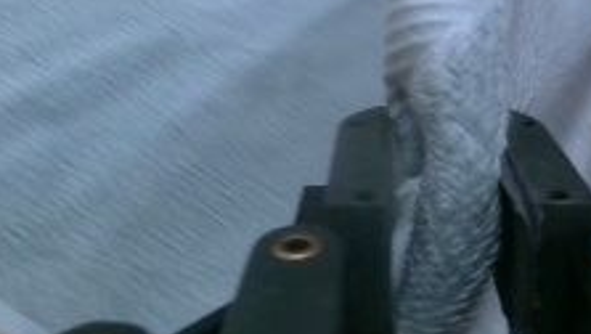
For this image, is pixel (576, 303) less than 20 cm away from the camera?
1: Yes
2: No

1

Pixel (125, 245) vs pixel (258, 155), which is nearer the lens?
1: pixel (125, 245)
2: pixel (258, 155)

1

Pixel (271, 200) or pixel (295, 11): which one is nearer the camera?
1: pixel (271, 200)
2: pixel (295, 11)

1

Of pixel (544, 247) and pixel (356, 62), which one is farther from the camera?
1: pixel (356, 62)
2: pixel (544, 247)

1

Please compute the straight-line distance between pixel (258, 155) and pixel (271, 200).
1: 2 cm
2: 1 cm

1

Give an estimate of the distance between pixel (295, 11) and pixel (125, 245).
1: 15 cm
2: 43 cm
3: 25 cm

1

